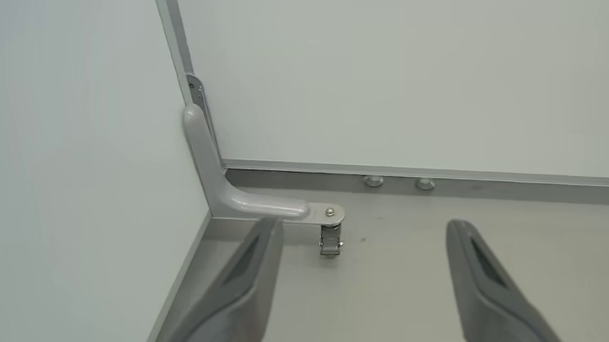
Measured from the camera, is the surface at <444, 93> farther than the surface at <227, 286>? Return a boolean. true
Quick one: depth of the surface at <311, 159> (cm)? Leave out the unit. 74.0
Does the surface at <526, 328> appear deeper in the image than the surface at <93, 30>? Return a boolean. false
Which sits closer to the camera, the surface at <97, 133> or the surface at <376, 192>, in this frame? surface at <97, 133>
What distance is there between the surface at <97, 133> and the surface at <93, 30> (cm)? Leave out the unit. 8.8
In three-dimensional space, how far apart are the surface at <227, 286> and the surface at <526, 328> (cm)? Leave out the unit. 5.9
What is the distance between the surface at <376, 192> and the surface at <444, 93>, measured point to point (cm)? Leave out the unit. 24.6
